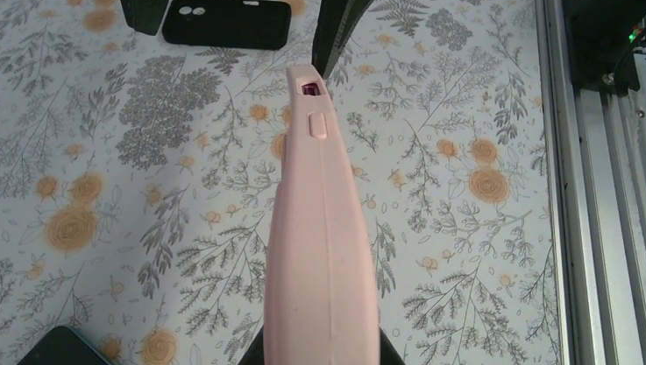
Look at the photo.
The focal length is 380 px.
### Between the pink phone case @ (321, 268) and the aluminium rail @ (607, 199), which is further from where the shot was taken? Tell me briefly.
The aluminium rail is the farther one.

### Given the black phone case @ (225, 18) and the surface at (505, 278), return the one closer to the camera. Tell me briefly.
The surface at (505, 278) is nearer the lens.

### What's the z-distance of the surface at (366, 73) from the camera in inches? Tell me briefly.
Roughly 17.5 inches.

### closer one? the surface at (276, 312) / the surface at (185, 336)
Tell me briefly.
The surface at (276, 312) is closest.

